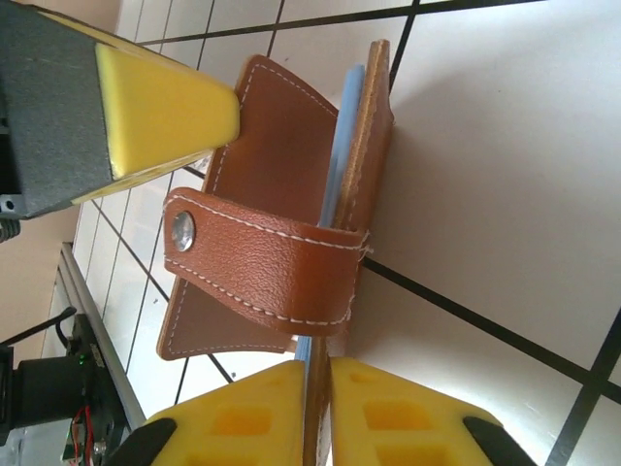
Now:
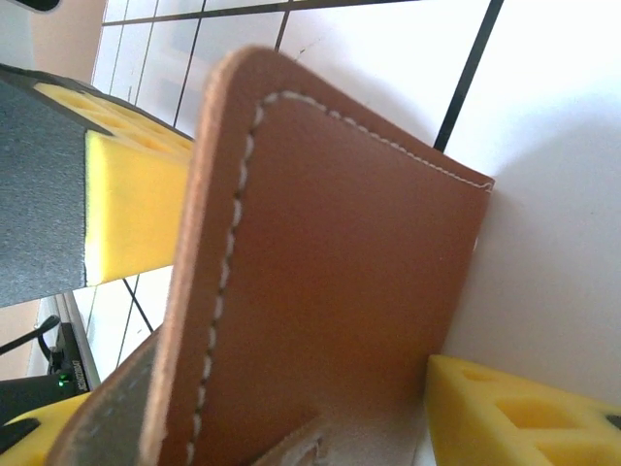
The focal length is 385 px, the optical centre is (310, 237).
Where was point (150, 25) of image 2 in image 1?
[160, 46]
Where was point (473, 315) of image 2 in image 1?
[402, 222]
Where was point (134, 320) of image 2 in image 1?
[150, 294]
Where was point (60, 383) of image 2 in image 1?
[80, 362]
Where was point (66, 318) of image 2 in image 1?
[81, 310]
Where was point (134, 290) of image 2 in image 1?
[149, 268]
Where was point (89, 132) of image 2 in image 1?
moved
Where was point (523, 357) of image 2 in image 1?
[430, 241]
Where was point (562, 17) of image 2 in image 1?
[444, 29]
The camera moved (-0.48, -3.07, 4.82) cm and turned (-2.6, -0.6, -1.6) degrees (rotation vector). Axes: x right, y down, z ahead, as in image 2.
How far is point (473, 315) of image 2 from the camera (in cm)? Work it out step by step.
Same point in image 1: (402, 222)
Lens distortion: small
Without the rotation = (402, 222) rotated by (2.6, 0.6, 1.6) degrees = (407, 207)
Shift in y = 207 - 315 = -108 px
Pixels from centre = 207 - 237 = -30 px
Depth = (focal length * move down - pixels from centre * move ahead) / shift = (385 * (-3.07) - (-30) * 4.82) / (-108) = (-1181.95 - (-144.6)) / (-108) = -1037.35 / (-108) = 9.6 cm
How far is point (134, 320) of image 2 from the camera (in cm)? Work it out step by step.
Same point in image 1: (150, 294)
Lens distortion: small
Without the rotation = (150, 294) rotated by (2.6, 0.6, 1.6) degrees = (154, 272)
Shift in y = 272 - 320 = -48 px
Pixels from centre = 272 - 237 = 35 px
Depth = (focal length * move down - pixels from centre * move ahead) / shift = (385 * (-3.07) - 35 * 4.82) / (-48) = (-1181.95 - 168.7) / (-48) = -1350.65 / (-48) = 28.1 cm
